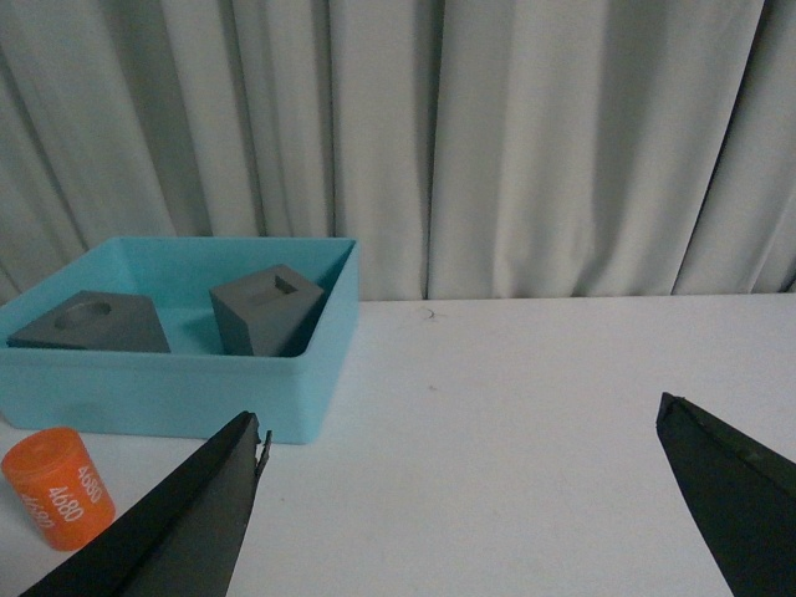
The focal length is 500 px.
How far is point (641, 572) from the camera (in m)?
0.34
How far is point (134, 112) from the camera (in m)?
0.54
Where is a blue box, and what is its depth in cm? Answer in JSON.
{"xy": [289, 401], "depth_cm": 40.9}
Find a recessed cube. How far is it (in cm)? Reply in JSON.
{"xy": [264, 310], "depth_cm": 48.3}
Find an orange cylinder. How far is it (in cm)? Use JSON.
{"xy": [51, 472], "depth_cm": 32.8}
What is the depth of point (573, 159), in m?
0.56
